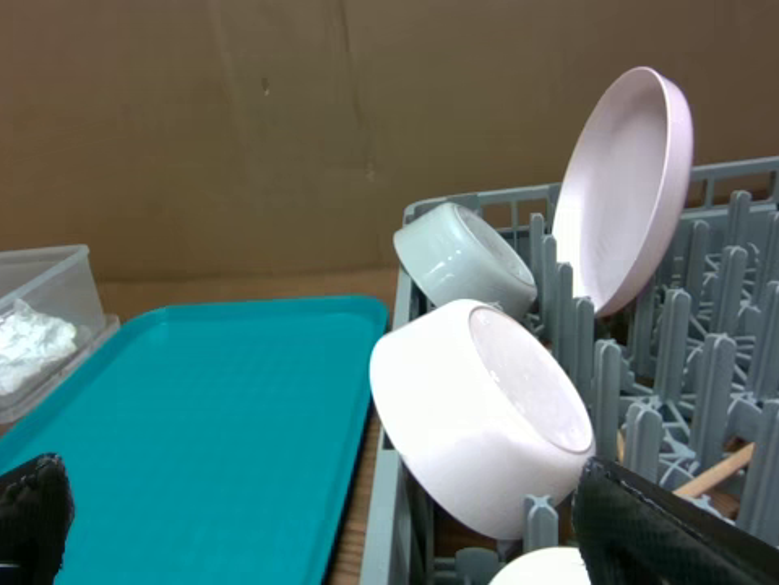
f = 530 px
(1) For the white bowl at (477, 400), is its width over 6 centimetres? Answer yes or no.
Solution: yes
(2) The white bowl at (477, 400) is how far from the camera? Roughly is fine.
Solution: 22 centimetres
